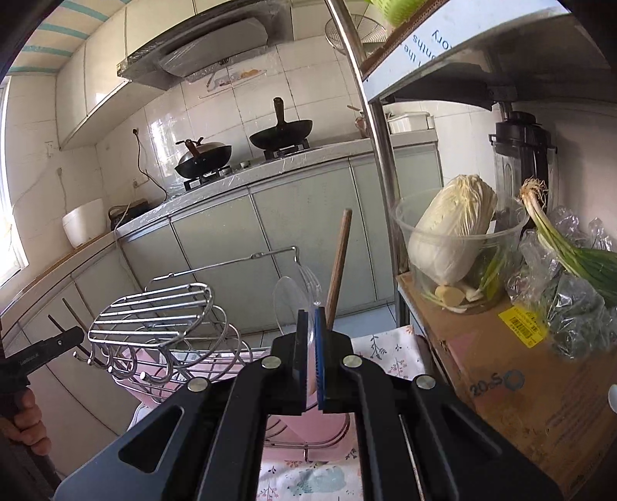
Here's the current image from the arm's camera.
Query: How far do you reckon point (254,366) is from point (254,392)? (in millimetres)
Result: 13 millimetres
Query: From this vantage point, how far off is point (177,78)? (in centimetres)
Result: 99.5 centimetres
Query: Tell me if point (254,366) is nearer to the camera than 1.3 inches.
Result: No
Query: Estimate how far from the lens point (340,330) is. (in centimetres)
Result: 106.6 centimetres
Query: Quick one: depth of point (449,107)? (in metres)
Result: 0.584 metres
